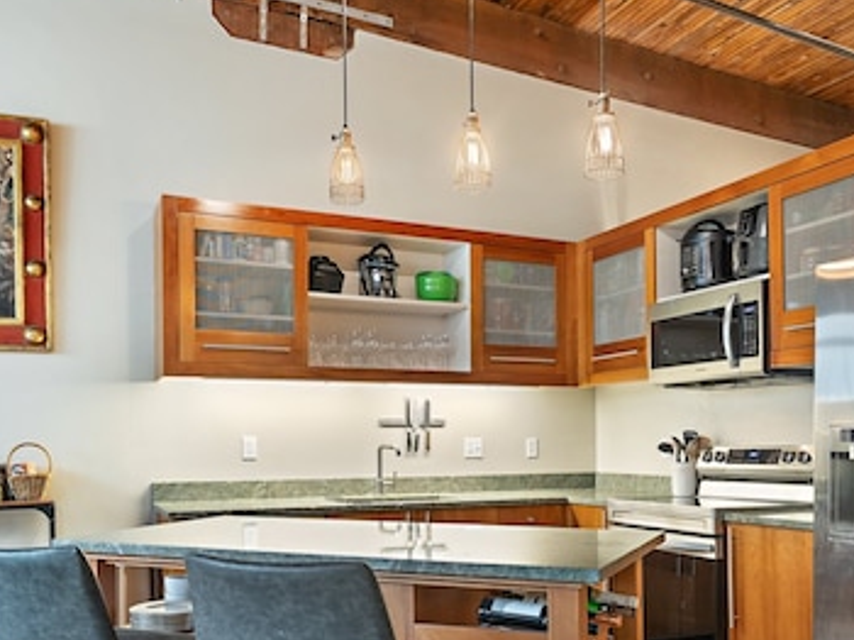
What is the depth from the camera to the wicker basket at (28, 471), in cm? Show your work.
Edges: (28, 440), (28, 501)
True size parallel to the image plane ≈ 26.9 cm
Size in pixels = 501 − 440 = 61 px
Focal length ≈ 860 px
Distance from the camera = focal length × true size ÷ size in pixels = 860 × 26.9 ÷ 61 = 379.2 cm
